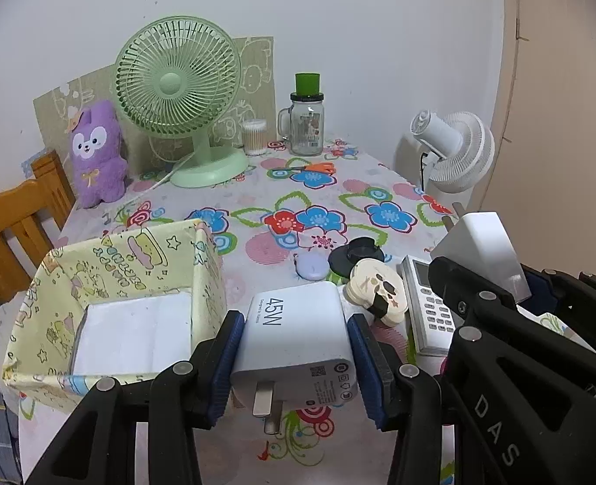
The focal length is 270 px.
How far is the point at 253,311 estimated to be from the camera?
11.9 cm

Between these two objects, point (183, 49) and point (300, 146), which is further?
point (300, 146)

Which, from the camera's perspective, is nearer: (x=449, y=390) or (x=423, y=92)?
(x=449, y=390)

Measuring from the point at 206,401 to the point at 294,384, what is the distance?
0.04 meters

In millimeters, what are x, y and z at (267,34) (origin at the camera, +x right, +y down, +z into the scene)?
(-69, -491, 490)

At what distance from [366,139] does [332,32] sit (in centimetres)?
36.0

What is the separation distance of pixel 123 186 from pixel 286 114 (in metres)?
0.39

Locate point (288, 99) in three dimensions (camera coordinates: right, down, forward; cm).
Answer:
(-2.3, -36.7, 62.0)

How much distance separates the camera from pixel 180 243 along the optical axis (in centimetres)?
23.7

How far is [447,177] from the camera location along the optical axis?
0.71 meters

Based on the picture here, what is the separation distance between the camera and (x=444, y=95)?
2.584 ft

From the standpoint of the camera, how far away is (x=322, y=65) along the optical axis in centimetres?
59.4

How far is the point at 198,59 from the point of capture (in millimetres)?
311

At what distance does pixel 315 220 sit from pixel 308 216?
0.01 m

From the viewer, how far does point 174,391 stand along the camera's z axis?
62mm

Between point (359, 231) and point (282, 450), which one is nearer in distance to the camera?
point (282, 450)

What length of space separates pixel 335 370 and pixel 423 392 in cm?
3.4

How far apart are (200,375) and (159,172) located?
593 millimetres

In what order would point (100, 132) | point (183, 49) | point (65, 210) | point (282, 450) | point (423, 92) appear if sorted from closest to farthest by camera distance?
point (282, 450) < point (183, 49) < point (100, 132) < point (65, 210) < point (423, 92)

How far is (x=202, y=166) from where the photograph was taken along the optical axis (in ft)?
1.65

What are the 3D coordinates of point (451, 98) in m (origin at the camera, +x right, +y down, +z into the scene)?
(0.595, -0.562, 0.806)

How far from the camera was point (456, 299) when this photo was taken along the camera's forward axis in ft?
0.30

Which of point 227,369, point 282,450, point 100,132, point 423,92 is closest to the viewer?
point 227,369
